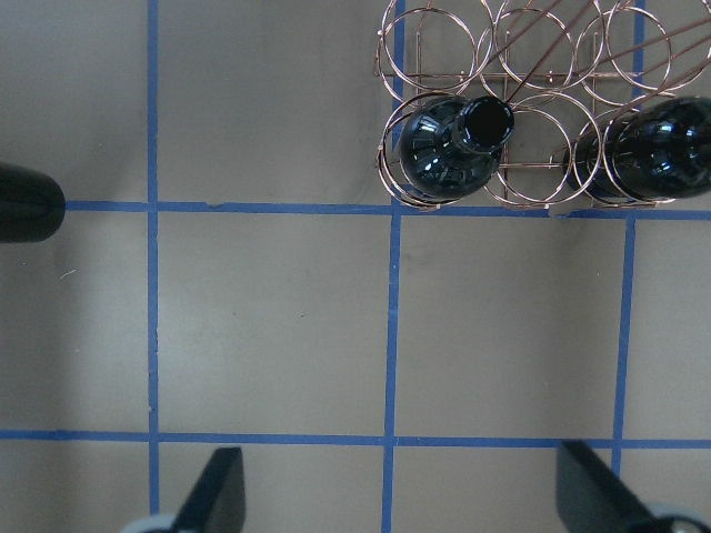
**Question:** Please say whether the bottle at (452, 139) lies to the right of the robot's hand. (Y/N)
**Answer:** Y

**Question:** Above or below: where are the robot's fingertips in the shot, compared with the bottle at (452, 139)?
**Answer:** below

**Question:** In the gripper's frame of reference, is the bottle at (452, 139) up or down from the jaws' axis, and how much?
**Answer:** 11.8 cm up

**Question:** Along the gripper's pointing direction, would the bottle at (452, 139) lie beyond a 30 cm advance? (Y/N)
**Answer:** N

